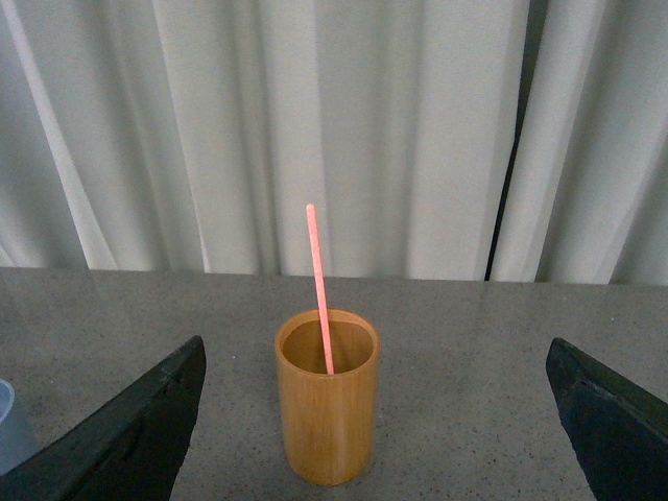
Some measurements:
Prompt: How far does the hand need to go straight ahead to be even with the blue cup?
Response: around 123 millimetres

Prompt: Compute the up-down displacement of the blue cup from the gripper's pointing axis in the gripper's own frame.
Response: down 206 millimetres

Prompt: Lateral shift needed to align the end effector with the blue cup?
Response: left 248 millimetres

